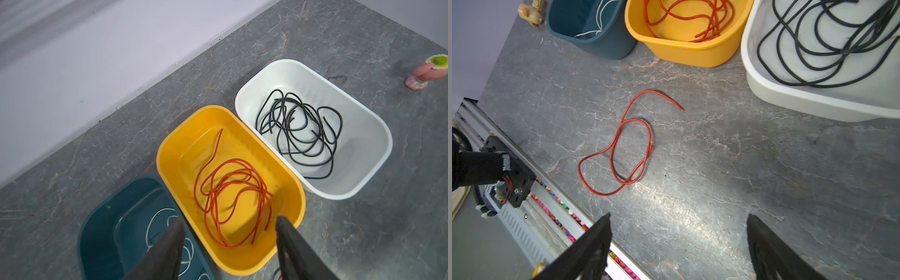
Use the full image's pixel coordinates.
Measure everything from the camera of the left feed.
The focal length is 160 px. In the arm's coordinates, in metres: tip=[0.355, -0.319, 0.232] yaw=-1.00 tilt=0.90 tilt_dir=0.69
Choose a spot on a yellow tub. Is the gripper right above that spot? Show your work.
Yellow tub: at (170, 155)
Where the gripper would land: (242, 218)
Gap right in the picture ~ -0.136 m
Gap up in the picture ~ 0.106 m
Picture right, in the arm's axes = (cos(yaw), sin(yaw)) = (cos(-1.00), sin(-1.00)) = (0.540, -0.841)
Picture up, in the arm's axes = (-sin(yaw), cos(yaw)) = (0.841, 0.540)
Move = gap right * picture right + gap up * picture up = -0.136 * (0.540, -0.841) + 0.106 * (0.841, 0.540) = (0.016, 0.172) m
New position = tip + move = (0.355, -0.319) + (0.016, 0.172) = (0.371, -0.147) m
Length of the move = sqrt(0.016**2 + 0.172**2) = 0.173 m
Lined up (within 0.02 m)? 0.173 >= 0.02, so no
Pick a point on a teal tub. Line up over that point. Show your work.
Teal tub: at (97, 230)
Where the gripper would land: (242, 218)
Gap right in the picture ~ -0.254 m
Gap up in the picture ~ -0.016 m
Picture right, in the arm's axes = (cos(yaw), sin(yaw)) = (cos(-1.00), sin(-1.00)) = (0.540, -0.841)
Picture up, in the arm's axes = (-sin(yaw), cos(yaw)) = (0.841, 0.540)
Move = gap right * picture right + gap up * picture up = -0.254 * (0.540, -0.841) + (-0.016) * (0.841, 0.540) = (-0.151, 0.205) m
New position = tip + move = (0.355, -0.319) + (-0.151, 0.205) = (0.204, -0.114) m
Length of the move = sqrt((-0.151)**2 + 0.205**2) = 0.255 m
Lined up already (within 0.02 m)? 0.255 >= 0.02, so no
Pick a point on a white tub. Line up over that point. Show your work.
White tub: at (385, 135)
Where the gripper would land: (242, 218)
Gap right in the picture ~ 0.232 m
Gap up in the picture ~ 0.112 m
Picture right, in the arm's axes = (cos(yaw), sin(yaw)) = (cos(-1.00), sin(-1.00)) = (0.540, -0.841)
Picture up, in the arm's axes = (-sin(yaw), cos(yaw)) = (0.841, 0.540)
Move = gap right * picture right + gap up * picture up = 0.232 * (0.540, -0.841) + 0.112 * (0.841, 0.540) = (0.219, -0.135) m
New position = tip + move = (0.355, -0.319) + (0.219, -0.135) = (0.574, -0.454) m
Length of the move = sqrt(0.219**2 + (-0.135)**2) = 0.257 m
Lined up already (within 0.02 m)? 0.257 >= 0.02, so no
